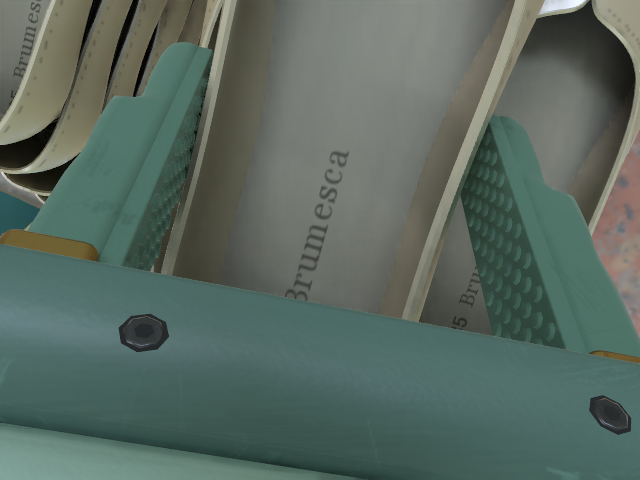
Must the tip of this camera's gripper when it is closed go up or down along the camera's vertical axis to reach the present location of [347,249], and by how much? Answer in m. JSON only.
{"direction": "down", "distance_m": 0.033}

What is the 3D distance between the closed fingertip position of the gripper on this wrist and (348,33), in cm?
2.4

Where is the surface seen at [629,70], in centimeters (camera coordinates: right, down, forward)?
(12.7, -7.0, 24.8)

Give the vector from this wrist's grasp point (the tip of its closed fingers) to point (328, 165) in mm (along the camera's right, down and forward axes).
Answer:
(-3, 11, 10)

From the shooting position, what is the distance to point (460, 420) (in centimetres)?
6.1

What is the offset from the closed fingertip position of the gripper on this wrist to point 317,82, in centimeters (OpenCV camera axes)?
(-0.6, -1.1, 0.9)

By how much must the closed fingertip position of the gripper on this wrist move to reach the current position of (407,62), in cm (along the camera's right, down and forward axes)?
(1.7, -1.5, 0.7)

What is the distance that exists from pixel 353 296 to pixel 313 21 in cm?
7.3

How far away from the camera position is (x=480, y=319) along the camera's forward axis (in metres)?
0.266

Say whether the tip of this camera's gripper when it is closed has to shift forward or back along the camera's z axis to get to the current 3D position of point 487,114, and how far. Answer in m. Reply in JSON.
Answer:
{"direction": "back", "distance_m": 0.022}

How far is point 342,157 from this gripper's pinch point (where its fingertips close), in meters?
0.013

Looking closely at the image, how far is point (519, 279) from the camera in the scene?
11.1cm

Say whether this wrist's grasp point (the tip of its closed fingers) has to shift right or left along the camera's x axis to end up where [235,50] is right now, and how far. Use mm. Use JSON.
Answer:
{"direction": "left", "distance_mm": 26}

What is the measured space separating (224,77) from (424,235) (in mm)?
62

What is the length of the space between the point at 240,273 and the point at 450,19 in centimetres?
8.6

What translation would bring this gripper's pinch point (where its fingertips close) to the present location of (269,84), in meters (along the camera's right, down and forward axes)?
(-0.019, -0.011, 0.010)

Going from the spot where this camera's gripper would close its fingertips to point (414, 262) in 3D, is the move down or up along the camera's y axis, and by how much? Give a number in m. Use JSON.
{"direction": "down", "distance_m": 0.036}

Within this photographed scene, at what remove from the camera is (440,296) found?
26.6 centimetres

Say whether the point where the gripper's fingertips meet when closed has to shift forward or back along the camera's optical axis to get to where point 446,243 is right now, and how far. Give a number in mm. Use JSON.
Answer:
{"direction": "forward", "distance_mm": 113}

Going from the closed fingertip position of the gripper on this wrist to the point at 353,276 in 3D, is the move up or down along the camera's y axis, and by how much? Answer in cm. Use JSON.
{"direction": "down", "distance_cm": 4.0}
